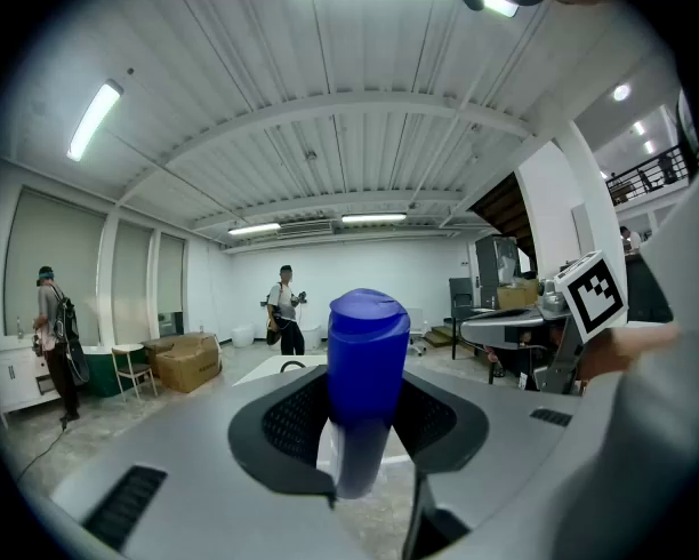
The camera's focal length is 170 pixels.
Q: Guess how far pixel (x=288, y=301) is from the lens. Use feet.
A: 8.3
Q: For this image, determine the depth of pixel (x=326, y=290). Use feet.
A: 14.3
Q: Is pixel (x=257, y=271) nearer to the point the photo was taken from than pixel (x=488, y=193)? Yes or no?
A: no
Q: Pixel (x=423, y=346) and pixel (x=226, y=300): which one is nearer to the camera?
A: pixel (x=423, y=346)
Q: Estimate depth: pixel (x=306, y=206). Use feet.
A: 9.3
